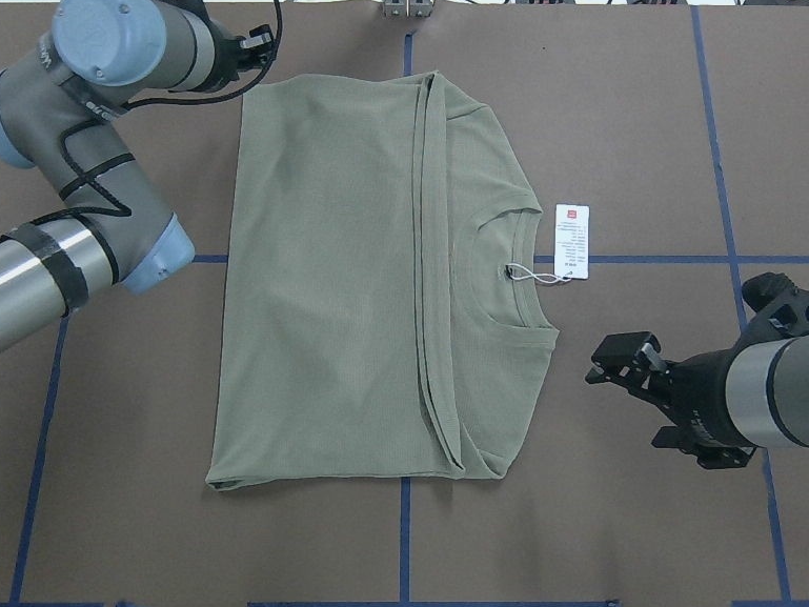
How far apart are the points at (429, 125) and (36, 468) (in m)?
0.616
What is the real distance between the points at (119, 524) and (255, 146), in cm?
48.4
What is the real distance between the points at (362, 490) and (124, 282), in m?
0.323
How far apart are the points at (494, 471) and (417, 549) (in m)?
0.117
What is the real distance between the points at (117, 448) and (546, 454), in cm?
47.6
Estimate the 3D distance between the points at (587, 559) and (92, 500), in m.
0.534
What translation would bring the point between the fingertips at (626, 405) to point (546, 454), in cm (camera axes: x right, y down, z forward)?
-5.5, 6.5, 12.3
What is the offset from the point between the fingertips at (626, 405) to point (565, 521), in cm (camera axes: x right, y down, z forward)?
-4.0, 13.1, 9.4
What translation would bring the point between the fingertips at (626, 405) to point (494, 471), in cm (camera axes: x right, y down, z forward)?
-11.5, 8.0, 10.1
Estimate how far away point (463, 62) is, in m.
1.011
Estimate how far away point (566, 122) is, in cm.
97.2
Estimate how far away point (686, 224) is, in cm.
92.3
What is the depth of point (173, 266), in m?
0.674
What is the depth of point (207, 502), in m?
0.794
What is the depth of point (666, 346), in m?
0.862
